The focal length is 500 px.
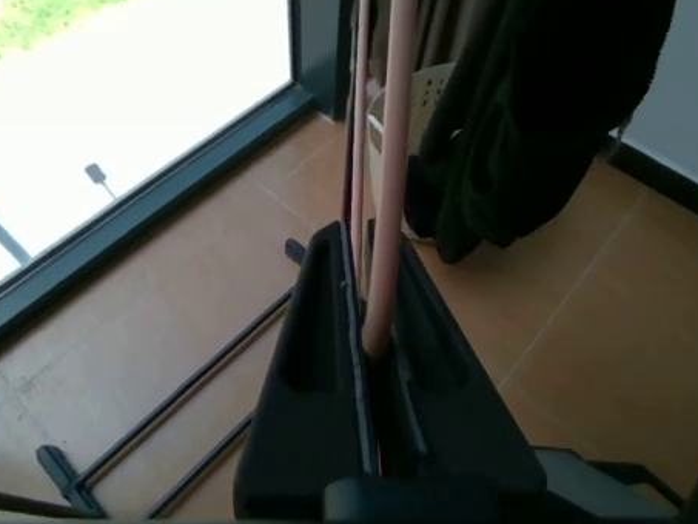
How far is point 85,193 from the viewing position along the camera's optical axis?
129.7 centimetres

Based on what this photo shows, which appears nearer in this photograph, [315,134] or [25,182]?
[25,182]

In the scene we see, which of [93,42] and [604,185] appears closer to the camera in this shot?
[93,42]

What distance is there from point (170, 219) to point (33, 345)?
47.8 cm

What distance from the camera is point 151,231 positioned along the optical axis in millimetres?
1389

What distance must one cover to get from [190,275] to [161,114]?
0.445 m

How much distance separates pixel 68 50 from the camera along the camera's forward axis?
102.4cm

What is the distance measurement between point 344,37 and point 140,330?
3.123 feet

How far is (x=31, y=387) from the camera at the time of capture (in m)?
1.150

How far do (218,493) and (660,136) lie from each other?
150.5 centimetres

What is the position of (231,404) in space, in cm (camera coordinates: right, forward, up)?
(-27.4, 116.3, -33.3)

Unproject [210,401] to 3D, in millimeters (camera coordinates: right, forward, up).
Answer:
(-325, 1163, -327)

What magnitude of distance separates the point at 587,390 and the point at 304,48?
3.977ft

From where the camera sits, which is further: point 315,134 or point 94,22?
point 315,134

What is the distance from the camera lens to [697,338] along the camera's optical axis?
1324 millimetres

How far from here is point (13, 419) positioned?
1112 millimetres

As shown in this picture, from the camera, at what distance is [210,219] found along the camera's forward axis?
142.4 centimetres

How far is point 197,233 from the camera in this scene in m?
1.397

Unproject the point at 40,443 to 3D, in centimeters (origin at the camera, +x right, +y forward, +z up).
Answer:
(-69.4, 109.1, -40.8)

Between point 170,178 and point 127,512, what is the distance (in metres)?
0.871

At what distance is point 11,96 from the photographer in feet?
3.240
